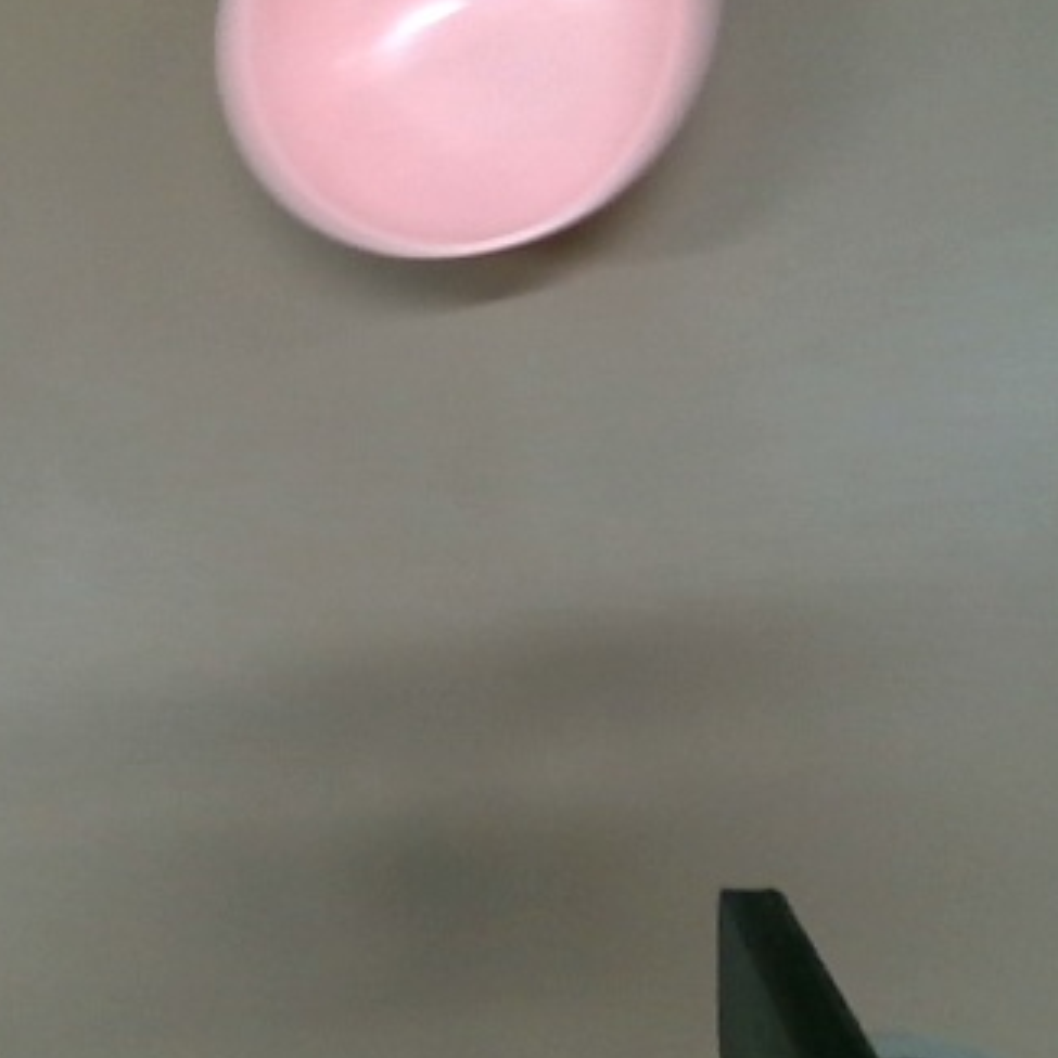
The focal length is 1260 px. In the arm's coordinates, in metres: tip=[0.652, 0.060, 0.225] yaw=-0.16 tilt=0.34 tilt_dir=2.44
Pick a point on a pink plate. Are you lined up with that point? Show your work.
Pink plate: at (470, 4)
Spot straight below the gripper: (608, 697)
Offset right in the image ≈ -0.036 m
Offset up in the image ≈ 0.213 m
Image right, in the arm's axes = (cos(yaw), sin(yaw)) = (cos(-0.16), sin(-0.16)) = (0.987, -0.159)
Image up, in the arm's axes = (-sin(yaw), cos(yaw)) = (0.159, 0.987)
Move = offset right · image right + offset up · image up = -0.036 · (0.987, -0.159) + 0.213 · (0.159, 0.987) = (-0.002, 0.216) m
New position = tip + move = (0.652, 0.060) + (-0.002, 0.216) = (0.650, 0.276) m
Length of the move = √((-0.002)² + 0.216²) = 0.216 m
Lined up (within 0.02 m)? 0.216 ≥ 0.02, so no
